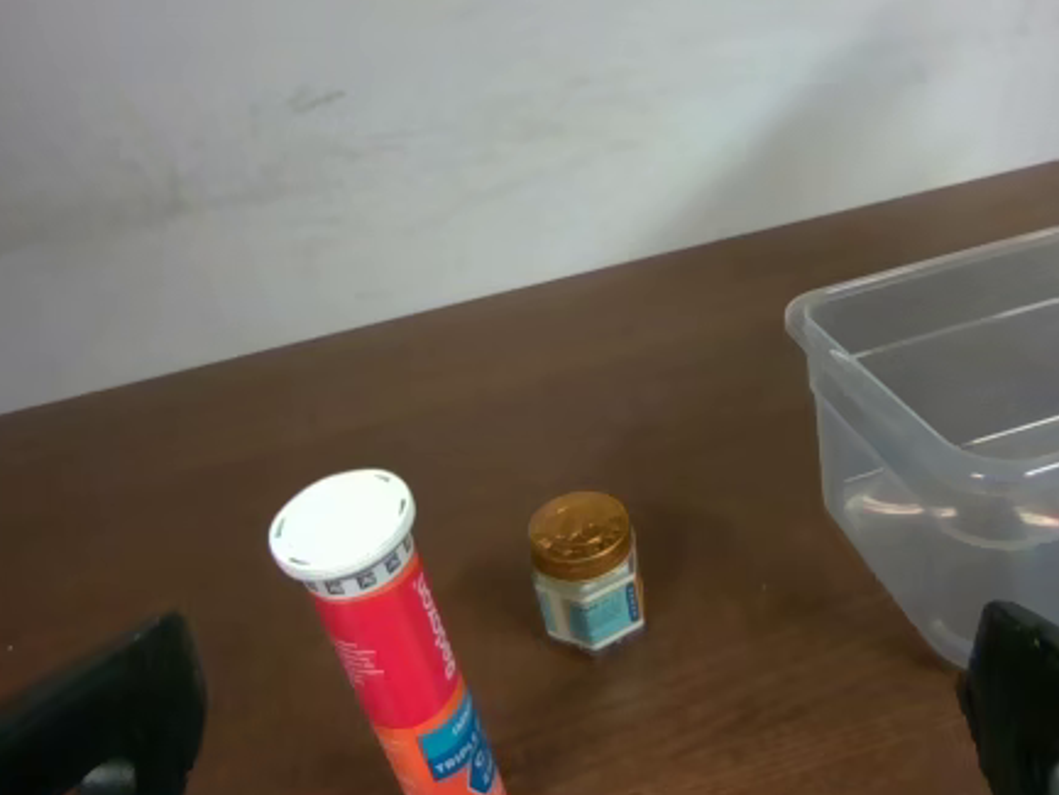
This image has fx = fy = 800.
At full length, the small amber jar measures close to 6.2 centimeters.
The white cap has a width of 3.1 centimeters.
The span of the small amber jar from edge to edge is 3.9 centimeters.
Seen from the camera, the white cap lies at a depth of 17.8 centimeters.
